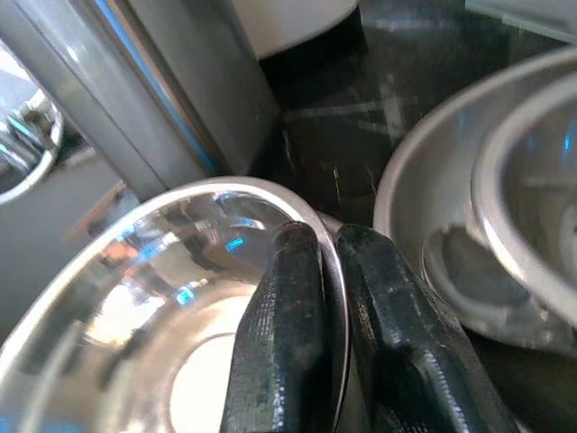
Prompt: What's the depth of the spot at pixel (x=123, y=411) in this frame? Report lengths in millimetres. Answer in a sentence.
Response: The depth of the spot at pixel (x=123, y=411) is 143 mm.

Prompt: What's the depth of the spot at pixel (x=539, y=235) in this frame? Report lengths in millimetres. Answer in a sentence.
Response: The depth of the spot at pixel (x=539, y=235) is 130 mm.

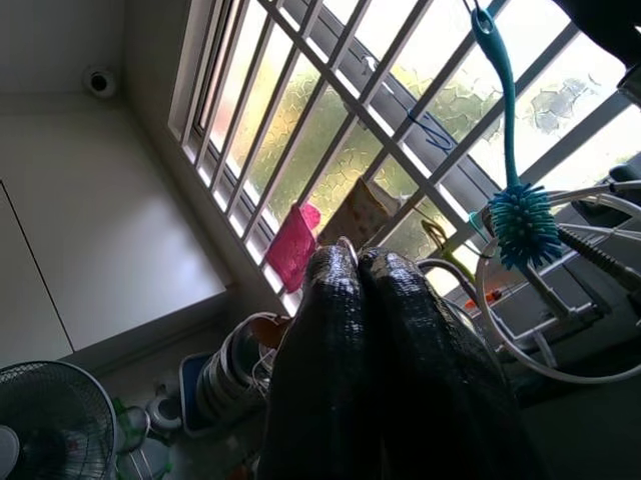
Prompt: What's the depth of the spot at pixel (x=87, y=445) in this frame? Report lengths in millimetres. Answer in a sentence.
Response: The depth of the spot at pixel (x=87, y=445) is 842 mm.

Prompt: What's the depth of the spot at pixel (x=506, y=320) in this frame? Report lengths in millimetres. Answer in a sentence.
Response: The depth of the spot at pixel (x=506, y=320) is 604 mm.

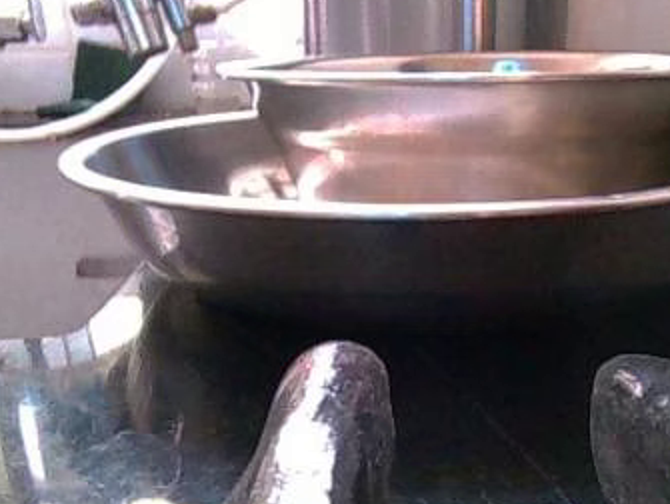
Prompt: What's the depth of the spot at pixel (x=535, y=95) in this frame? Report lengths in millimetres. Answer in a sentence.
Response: The depth of the spot at pixel (x=535, y=95) is 186 mm.

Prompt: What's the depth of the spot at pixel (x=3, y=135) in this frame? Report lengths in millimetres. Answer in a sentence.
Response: The depth of the spot at pixel (x=3, y=135) is 580 mm.

